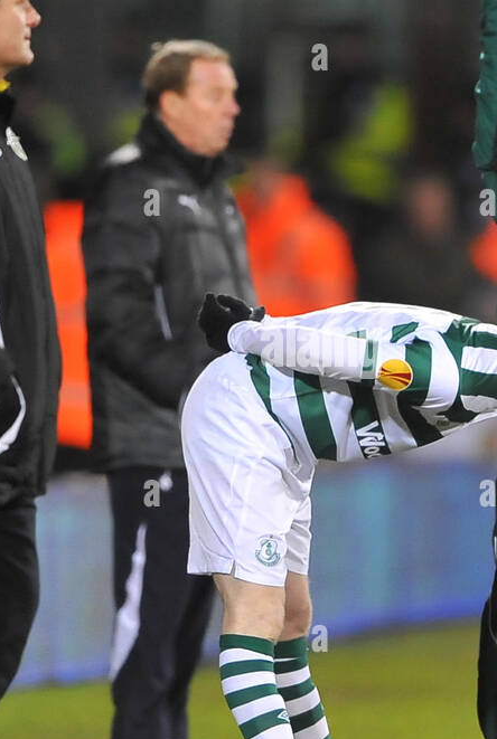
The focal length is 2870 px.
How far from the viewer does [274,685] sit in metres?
7.09

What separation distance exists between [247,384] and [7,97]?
958 millimetres

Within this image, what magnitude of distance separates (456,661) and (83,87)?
420 inches

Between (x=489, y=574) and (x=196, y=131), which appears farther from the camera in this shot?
(x=489, y=574)

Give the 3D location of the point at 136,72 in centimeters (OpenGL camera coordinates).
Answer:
(-77, 204, -1966)

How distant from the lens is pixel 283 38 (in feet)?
74.3

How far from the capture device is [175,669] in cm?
904

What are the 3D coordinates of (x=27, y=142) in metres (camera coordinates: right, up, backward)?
(-1.17, 1.21, -15.27)

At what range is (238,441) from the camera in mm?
7165

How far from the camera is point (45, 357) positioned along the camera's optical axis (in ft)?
22.6

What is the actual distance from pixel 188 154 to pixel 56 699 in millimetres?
3207

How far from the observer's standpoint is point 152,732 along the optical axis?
8819mm

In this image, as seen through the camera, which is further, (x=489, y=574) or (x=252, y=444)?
(x=489, y=574)

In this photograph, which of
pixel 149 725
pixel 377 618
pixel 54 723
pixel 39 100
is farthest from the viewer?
pixel 39 100

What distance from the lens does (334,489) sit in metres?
13.7

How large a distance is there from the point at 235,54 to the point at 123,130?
4148 millimetres

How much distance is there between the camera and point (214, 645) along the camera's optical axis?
1305 cm

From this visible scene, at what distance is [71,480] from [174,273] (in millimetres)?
3632

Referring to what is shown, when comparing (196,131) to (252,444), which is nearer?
(252,444)

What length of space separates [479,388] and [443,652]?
256 inches

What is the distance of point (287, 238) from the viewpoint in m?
15.3

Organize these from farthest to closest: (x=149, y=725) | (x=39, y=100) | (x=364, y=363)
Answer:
(x=39, y=100) → (x=149, y=725) → (x=364, y=363)

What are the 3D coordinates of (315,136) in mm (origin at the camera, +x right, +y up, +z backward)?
(448, 1566, -19295)
